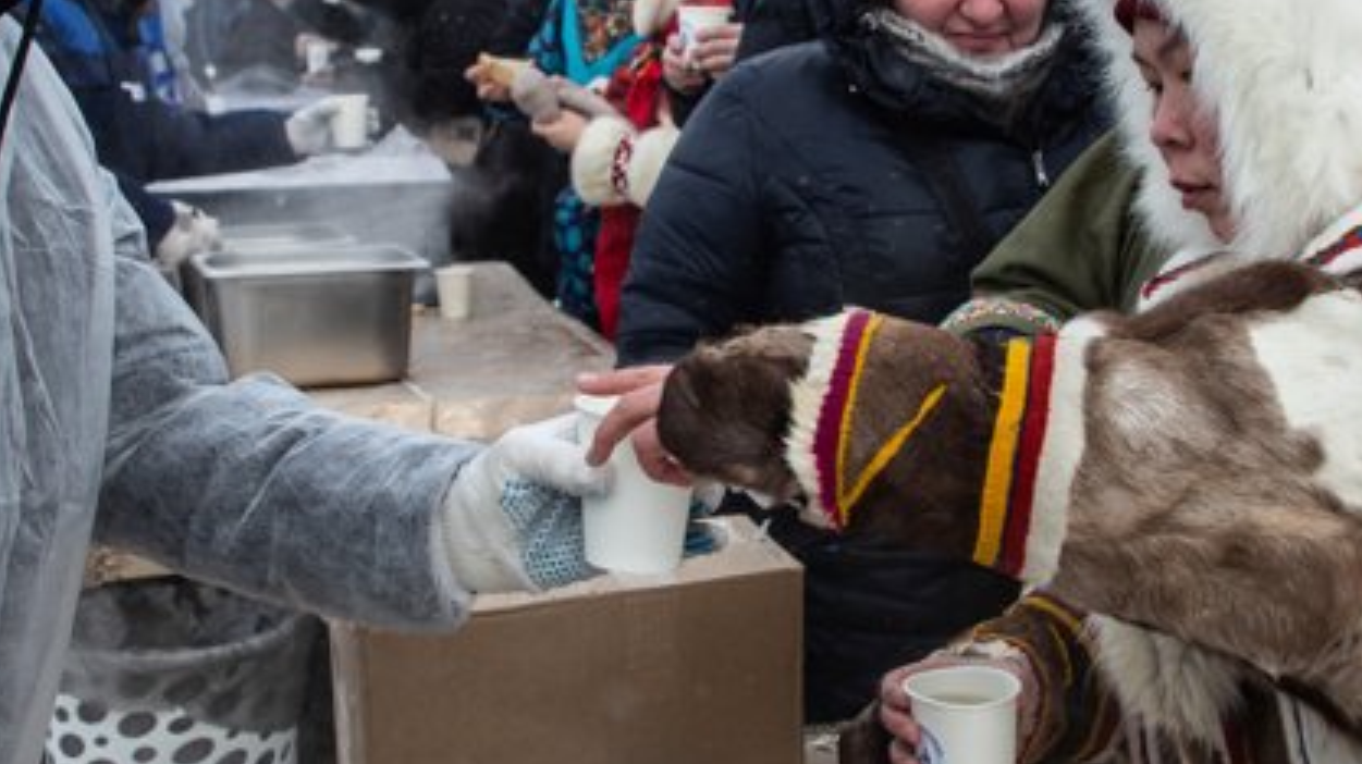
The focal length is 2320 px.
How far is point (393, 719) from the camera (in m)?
1.587
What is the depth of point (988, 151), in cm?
206.9
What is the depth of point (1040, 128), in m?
2.078
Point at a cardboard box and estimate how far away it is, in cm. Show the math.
Position in the image: (592, 690)
Edge pixels: (338, 719), (801, 667)
Span in the image = sqrt((801 - 338)^2 + (719 - 667)^2) = 466 px
Actual span ≈ 32.7 cm
Distance from the camera = focal length * actual span / span in the image = 2320 * 32.7 / 466 = 162.8 cm
